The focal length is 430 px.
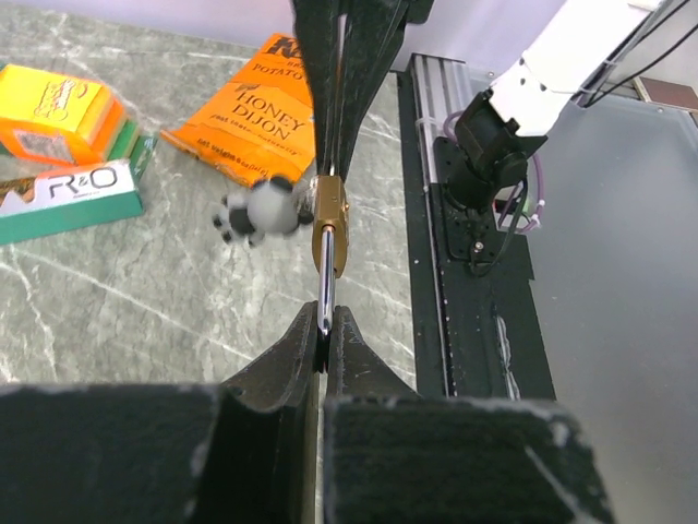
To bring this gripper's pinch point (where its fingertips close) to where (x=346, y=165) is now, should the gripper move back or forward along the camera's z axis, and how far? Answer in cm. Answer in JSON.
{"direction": "forward", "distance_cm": 3.0}

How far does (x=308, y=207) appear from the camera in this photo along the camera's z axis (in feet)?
0.65

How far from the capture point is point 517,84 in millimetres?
408

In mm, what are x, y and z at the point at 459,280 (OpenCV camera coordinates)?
(133, 18, 505)

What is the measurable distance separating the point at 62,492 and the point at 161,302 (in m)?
0.43

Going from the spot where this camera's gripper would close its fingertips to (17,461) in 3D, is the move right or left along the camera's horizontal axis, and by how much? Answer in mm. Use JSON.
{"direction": "left", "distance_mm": 19}

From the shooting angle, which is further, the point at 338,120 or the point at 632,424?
the point at 632,424

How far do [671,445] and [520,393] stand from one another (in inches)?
6.95

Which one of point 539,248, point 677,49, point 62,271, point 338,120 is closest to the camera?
point 338,120

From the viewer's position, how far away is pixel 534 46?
0.39 meters

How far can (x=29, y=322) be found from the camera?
1.285 feet

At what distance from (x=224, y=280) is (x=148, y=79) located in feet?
1.05

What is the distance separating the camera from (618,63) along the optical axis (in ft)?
2.36

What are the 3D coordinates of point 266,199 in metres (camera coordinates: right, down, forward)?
(-0.037, -0.030, 0.196)

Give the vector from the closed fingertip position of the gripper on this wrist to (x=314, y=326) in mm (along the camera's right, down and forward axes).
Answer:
(-3, 0, -29)

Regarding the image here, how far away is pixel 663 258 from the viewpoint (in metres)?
0.59

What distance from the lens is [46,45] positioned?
561mm

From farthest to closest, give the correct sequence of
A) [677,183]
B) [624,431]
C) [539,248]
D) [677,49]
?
1. [677,49]
2. [677,183]
3. [539,248]
4. [624,431]

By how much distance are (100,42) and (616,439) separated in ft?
2.65

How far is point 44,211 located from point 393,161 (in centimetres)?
40.5

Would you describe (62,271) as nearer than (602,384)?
Yes

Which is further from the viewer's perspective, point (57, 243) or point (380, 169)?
point (380, 169)

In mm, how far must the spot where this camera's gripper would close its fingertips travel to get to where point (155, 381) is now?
308

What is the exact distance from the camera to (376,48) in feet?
0.50

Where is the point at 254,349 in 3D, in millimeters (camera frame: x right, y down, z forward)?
(-92, 84, 421)

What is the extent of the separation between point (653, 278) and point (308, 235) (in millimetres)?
465

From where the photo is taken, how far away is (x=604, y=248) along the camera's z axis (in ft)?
1.89
